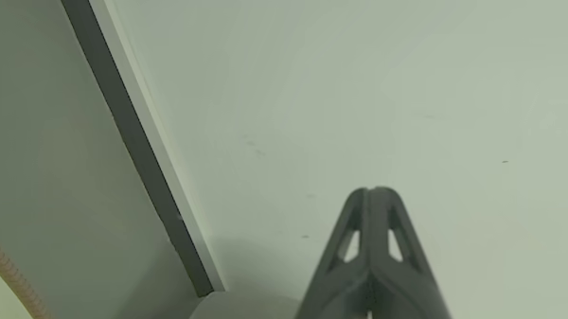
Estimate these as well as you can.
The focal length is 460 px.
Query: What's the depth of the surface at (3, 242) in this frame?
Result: ~59.4 centimeters
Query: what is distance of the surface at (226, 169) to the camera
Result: ~76.4 centimeters
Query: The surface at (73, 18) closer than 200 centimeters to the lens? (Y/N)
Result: Y
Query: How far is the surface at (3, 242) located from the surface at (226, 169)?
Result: ~30.7 centimeters
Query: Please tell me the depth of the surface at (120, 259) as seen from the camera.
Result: ~78.5 centimeters
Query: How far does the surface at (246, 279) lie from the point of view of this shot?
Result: ~88.7 centimeters
